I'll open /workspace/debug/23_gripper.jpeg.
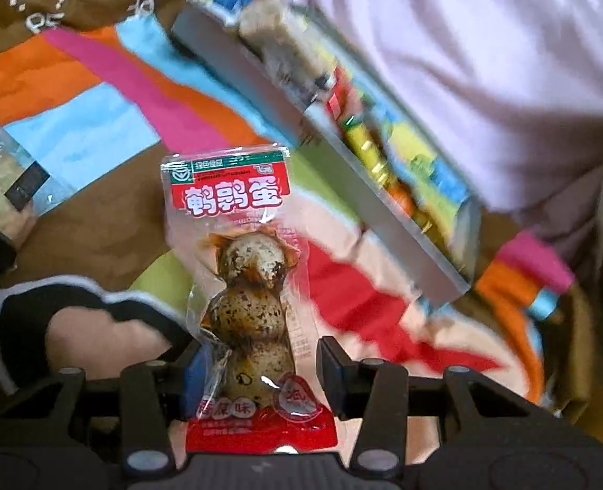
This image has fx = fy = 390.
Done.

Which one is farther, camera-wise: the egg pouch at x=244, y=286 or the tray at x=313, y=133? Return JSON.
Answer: {"value": "tray"}
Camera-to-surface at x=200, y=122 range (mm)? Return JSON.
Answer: {"value_mm": 269}
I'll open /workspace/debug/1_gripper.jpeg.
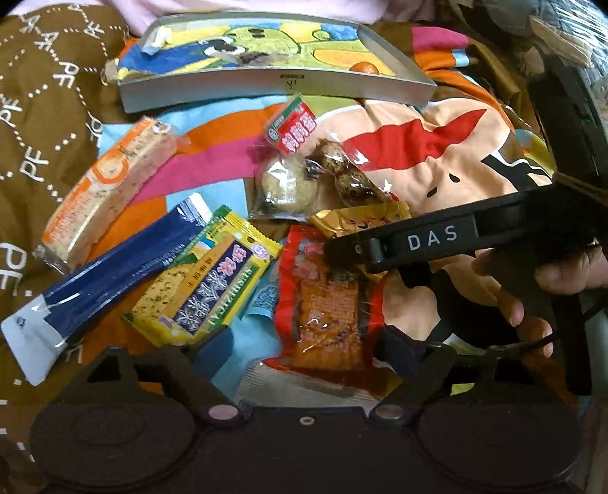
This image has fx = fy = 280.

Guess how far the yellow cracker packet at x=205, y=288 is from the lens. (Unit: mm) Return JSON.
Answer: {"value_mm": 163}
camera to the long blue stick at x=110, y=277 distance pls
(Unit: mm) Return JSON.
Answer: {"value_mm": 146}
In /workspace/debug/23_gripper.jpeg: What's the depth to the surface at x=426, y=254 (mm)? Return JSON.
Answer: {"value_mm": 307}
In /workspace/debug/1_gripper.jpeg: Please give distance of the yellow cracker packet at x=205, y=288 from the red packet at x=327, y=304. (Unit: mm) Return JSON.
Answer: {"value_mm": 73}
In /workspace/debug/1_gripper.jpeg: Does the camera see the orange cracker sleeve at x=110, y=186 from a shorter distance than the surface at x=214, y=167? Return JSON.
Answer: {"value": true}
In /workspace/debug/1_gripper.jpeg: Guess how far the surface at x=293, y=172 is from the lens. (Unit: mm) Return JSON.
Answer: {"value_mm": 216}
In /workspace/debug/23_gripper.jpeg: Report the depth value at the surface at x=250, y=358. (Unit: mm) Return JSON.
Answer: {"value_mm": 132}
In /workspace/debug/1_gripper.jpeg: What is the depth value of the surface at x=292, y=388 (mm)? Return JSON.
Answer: {"value_mm": 133}
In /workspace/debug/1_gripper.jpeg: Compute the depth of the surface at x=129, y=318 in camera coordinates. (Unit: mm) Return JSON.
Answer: {"value_mm": 135}
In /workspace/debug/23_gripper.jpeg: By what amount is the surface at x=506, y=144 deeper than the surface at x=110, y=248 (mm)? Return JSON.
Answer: {"value_mm": 320}
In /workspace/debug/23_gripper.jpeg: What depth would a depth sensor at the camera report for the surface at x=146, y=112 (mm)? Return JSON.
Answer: {"value_mm": 242}
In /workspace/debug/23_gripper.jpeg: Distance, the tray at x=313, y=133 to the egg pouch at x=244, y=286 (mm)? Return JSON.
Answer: {"value_mm": 186}
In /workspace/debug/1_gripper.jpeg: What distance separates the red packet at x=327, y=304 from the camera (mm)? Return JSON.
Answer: {"value_mm": 163}
